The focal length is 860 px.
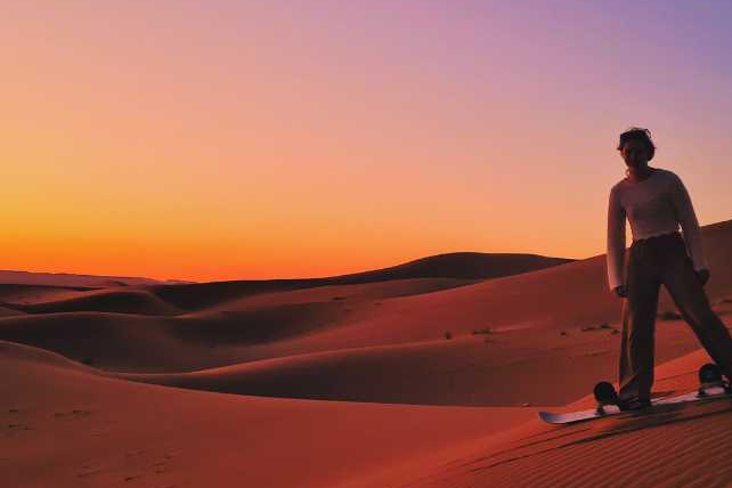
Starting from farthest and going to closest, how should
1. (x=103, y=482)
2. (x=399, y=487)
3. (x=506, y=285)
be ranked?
(x=506, y=285) → (x=103, y=482) → (x=399, y=487)

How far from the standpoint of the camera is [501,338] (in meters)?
27.4

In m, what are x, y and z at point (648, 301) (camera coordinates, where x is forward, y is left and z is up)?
(7.39, -2.48, -0.51)

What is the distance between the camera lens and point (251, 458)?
11939mm

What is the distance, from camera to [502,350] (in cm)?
2499

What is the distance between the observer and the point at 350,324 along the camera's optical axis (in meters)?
46.4

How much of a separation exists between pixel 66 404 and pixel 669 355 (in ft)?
44.7

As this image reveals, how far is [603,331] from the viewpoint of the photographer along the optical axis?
89.8 ft

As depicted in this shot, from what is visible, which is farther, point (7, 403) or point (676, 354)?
point (676, 354)

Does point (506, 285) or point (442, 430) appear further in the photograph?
point (506, 285)

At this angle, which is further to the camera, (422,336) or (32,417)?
(422,336)

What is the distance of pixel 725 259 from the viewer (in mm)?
37731

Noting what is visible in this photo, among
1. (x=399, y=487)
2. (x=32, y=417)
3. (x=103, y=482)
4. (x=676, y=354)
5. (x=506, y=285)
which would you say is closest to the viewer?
(x=399, y=487)

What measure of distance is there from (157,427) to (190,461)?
2.54 meters

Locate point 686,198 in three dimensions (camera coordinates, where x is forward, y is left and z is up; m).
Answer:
(7.29, -2.78, 0.39)

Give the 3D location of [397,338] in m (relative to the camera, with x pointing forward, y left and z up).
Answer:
(38.19, -1.41, -4.22)

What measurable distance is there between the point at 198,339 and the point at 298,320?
670cm

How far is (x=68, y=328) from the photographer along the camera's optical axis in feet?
134

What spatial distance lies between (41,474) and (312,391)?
13.4 metres

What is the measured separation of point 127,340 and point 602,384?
35892mm

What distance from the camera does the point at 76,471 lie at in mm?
11617

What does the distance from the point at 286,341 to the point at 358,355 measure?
18.2 metres

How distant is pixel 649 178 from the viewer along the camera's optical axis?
7397mm
